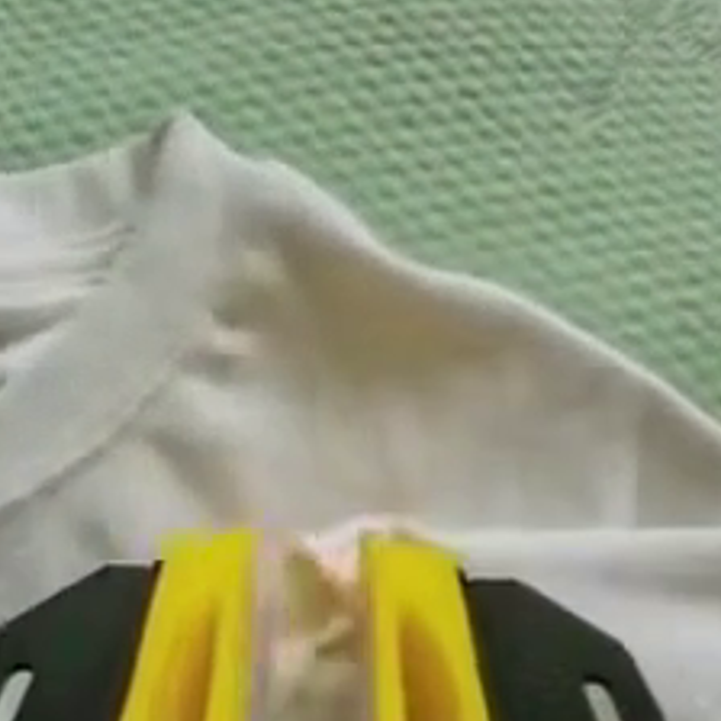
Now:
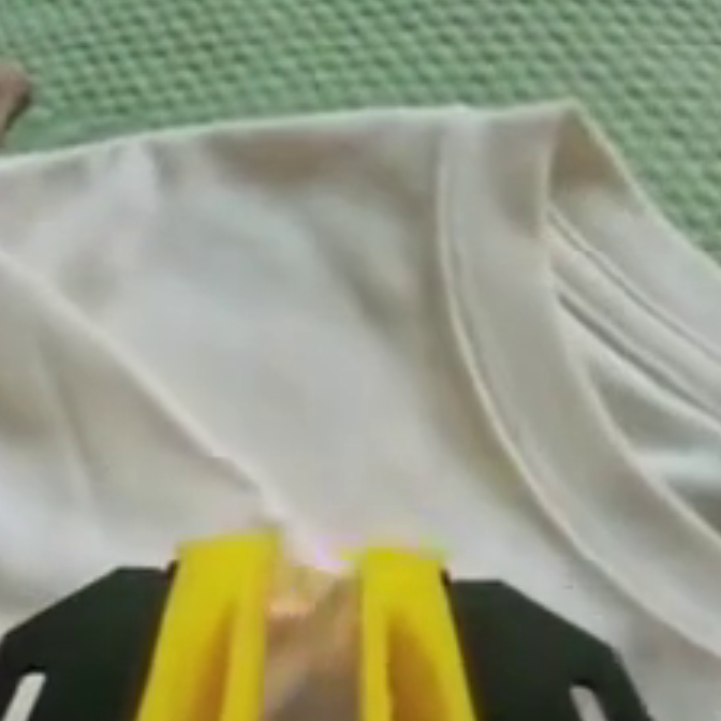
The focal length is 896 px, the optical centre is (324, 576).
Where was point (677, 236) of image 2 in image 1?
out of view
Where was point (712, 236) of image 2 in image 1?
out of view
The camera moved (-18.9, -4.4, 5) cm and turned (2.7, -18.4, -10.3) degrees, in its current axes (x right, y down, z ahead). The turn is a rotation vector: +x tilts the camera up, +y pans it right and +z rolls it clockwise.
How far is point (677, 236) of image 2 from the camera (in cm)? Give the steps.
Same point in image 1: out of view, so can't triangulate
Depth ≈ 22.1 cm
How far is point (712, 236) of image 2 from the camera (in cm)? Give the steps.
Same point in image 1: out of view, so can't triangulate
Depth ≈ 22.2 cm
